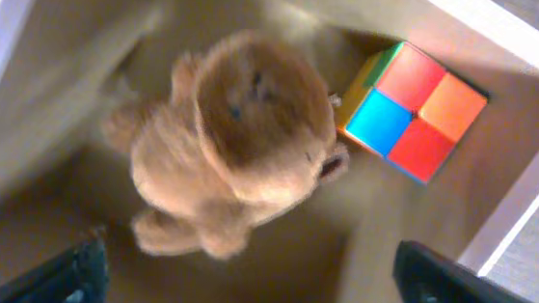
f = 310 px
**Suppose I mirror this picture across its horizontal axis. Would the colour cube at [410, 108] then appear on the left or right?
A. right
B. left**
A

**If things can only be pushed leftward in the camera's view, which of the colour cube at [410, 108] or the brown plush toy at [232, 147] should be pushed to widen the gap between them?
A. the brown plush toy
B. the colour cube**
A

